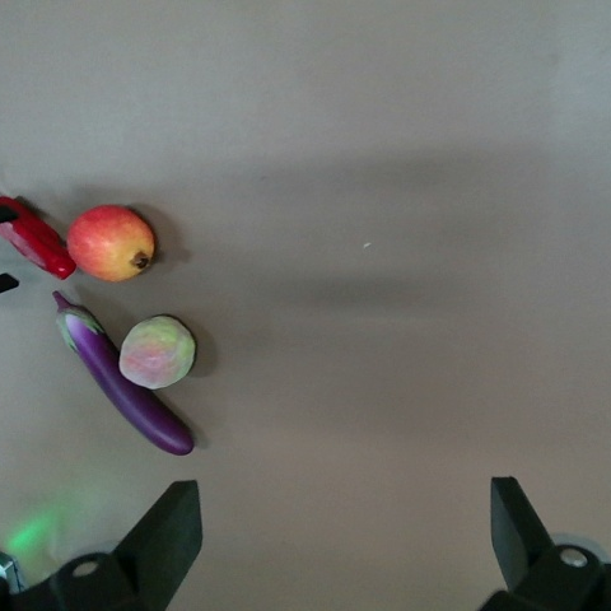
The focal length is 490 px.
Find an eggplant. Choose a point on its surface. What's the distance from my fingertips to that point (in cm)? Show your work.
Where the fingertips would meet: at (346, 486), depth ≈ 16.4 cm
Eggplant: at (136, 401), depth ≈ 57.8 cm
Ahead = object depth - fingertip depth = 57.8 - 16.4 = 41.4 cm
Right of the fingertips ≈ -27.5 cm
Down from the fingertips ≈ 5.1 cm
Straight-line distance = sqrt(ahead^2 + right^2 + down^2) = sqrt(41.4^2 + (-27.5)^2 + 5.1^2) = 50.0 cm
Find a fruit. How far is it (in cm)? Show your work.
Position in the image: (111, 242)
Opposite edges: (81, 213), (139, 272)
Size in the image = sqrt((139 - 81)^2 + (272 - 213)^2) = 83 px
True size ≈ 7.8 cm
Distance from the camera = focal length * true size / size in the image = 490 * 7.8 / 83 = 46.0 cm
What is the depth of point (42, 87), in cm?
51.2
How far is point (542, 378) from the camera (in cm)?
46.0
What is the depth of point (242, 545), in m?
0.66
